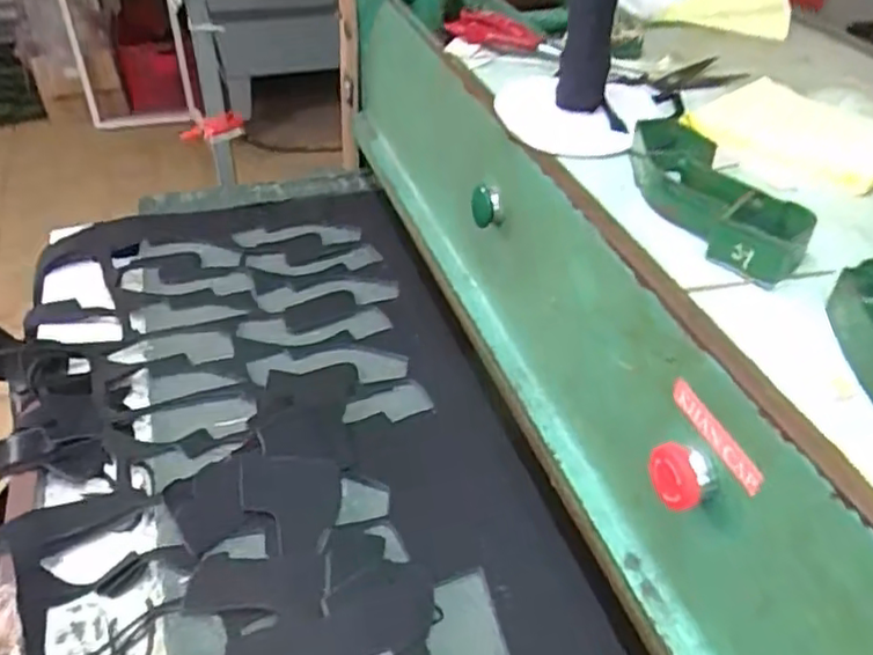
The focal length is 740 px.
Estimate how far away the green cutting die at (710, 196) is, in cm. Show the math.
Endpoints: (632, 147), (800, 263)
Real span: about 13.9 cm
Span in the image = sqrt((800 - 632)^2 + (263 - 147)^2) = 204 px
Distance from the camera = focal length * real span / span in the image = 740 * 13.9 / 204 = 50.4 cm
